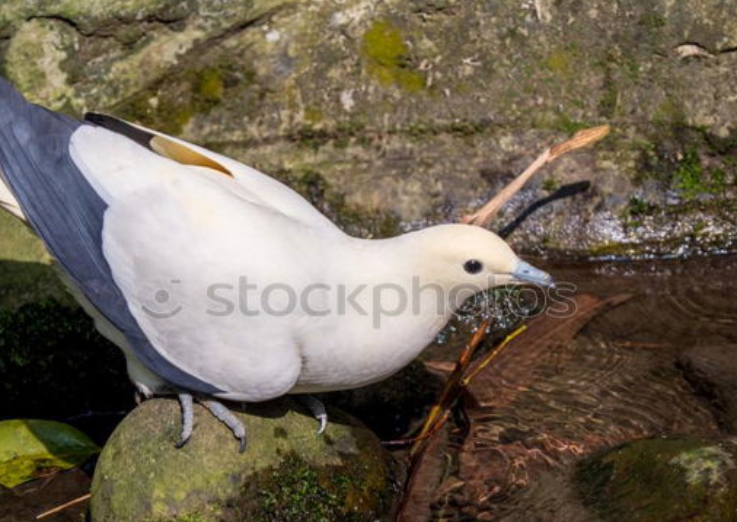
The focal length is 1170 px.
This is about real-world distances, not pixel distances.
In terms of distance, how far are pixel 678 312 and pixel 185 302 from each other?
257 centimetres

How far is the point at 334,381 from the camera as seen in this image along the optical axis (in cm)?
442

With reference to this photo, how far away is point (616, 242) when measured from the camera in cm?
609

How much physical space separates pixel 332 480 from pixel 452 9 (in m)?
2.82

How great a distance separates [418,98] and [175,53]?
1.27 m

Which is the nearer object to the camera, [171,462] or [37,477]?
[171,462]

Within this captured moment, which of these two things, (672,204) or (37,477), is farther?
(672,204)

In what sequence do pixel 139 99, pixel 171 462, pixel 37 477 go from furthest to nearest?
pixel 139 99 > pixel 37 477 > pixel 171 462

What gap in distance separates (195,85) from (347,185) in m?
0.93

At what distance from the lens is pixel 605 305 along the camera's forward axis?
5720 millimetres

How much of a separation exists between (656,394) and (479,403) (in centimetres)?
77

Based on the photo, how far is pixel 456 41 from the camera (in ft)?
20.3

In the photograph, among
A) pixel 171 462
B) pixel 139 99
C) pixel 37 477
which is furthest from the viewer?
pixel 139 99

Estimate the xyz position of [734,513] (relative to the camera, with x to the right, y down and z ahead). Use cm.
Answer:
(130, 90, 416)

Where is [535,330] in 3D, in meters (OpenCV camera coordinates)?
(0.80, 0.33, 5.62)

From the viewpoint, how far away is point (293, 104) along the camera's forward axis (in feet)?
20.0

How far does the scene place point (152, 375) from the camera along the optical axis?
4.62 m

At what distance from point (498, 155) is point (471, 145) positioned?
15 cm

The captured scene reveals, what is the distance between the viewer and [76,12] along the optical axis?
5.99 meters

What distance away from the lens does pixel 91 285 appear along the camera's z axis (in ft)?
14.6

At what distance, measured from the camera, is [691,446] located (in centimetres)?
439

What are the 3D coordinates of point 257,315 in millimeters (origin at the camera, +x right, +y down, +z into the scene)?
(-402, 197, 4227)
